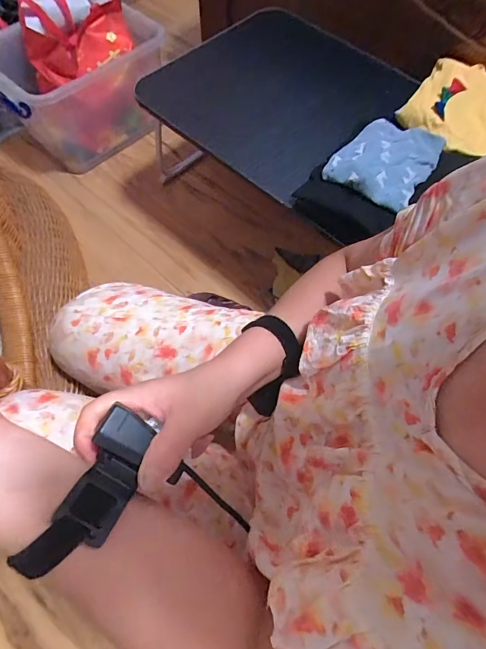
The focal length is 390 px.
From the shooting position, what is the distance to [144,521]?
265 mm

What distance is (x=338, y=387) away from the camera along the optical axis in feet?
1.040

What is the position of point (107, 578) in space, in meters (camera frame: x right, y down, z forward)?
(-0.085, 0.160, 0.243)

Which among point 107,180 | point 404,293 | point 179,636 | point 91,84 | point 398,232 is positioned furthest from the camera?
point 107,180

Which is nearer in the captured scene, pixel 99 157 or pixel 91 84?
pixel 91 84

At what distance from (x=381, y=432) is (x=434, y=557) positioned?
9.6cm

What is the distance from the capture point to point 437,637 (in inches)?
6.45

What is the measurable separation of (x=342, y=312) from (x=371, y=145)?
1.542 ft

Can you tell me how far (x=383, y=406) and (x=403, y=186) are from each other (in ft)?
1.562

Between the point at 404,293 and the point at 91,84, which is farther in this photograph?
the point at 91,84

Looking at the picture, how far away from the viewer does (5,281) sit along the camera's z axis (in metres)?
0.515

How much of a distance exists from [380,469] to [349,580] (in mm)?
75

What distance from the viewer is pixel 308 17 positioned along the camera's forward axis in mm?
961

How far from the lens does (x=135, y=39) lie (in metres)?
1.199

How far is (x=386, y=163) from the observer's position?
64.6 cm

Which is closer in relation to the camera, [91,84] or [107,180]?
[91,84]

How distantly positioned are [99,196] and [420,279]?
1.026 meters

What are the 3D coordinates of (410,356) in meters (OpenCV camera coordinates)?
(0.120, 0.023, 0.276)

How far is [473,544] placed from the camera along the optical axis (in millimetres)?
183

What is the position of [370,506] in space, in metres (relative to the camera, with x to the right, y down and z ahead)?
(0.080, 0.115, 0.244)

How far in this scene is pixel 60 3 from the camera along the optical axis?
1.044 metres

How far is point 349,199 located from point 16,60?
95.1cm

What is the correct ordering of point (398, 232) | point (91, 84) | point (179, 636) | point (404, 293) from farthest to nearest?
1. point (91, 84)
2. point (398, 232)
3. point (404, 293)
4. point (179, 636)
